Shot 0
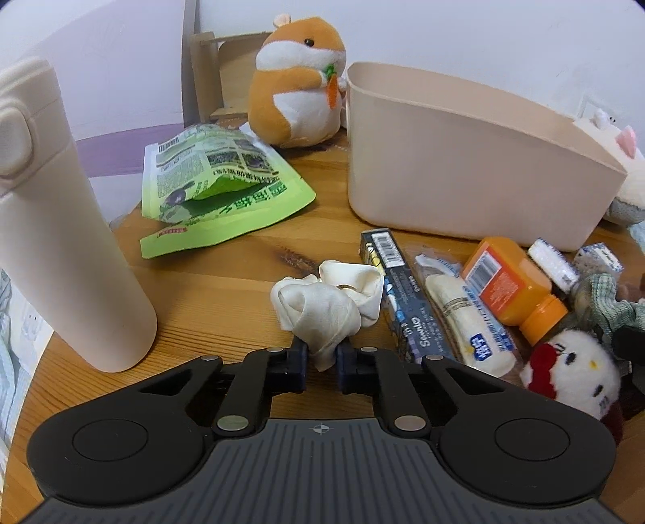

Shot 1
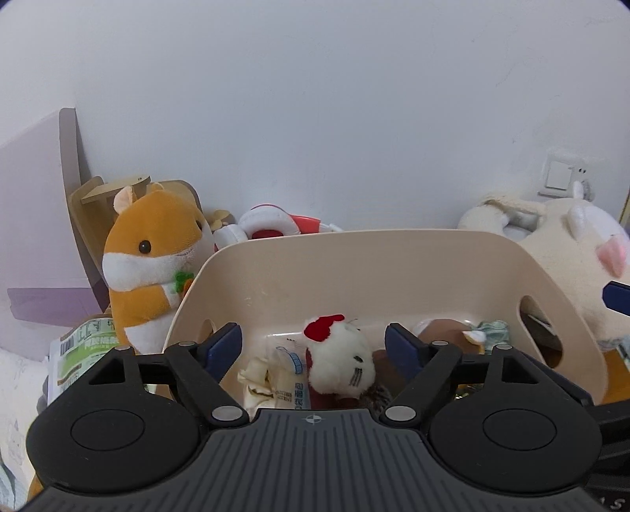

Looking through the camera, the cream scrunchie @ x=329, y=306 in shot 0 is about 0.13 m away.
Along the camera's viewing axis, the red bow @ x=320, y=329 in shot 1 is 0.23 m out.
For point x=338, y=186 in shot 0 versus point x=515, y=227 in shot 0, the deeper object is point x=338, y=186 in shot 0.
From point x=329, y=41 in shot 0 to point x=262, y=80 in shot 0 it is 0.09 m.
